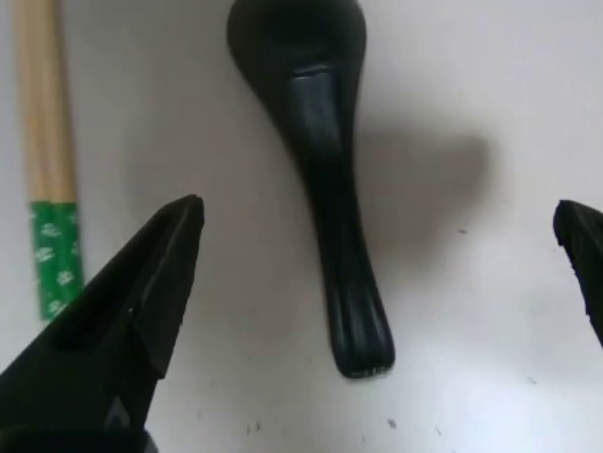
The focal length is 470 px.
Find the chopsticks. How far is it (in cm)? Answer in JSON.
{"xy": [43, 153], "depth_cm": 16.8}
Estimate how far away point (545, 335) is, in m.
0.186
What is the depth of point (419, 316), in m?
0.183
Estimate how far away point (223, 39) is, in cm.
17.7
